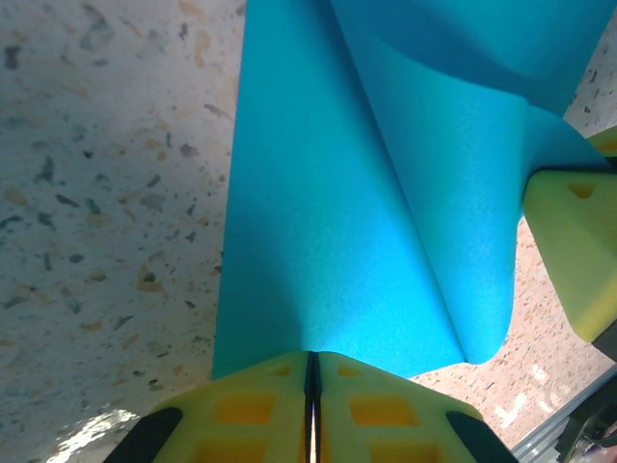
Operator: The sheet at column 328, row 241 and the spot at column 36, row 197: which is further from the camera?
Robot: The sheet at column 328, row 241
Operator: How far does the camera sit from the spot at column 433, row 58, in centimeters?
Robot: About 7.5 centimeters
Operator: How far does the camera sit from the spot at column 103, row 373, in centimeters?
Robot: About 6.9 centimeters
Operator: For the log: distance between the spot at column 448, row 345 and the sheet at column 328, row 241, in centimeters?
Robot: About 7.6 centimeters
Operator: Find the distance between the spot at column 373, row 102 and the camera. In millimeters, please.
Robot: About 72 millimeters
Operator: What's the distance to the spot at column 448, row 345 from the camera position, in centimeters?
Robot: About 13.1 centimeters
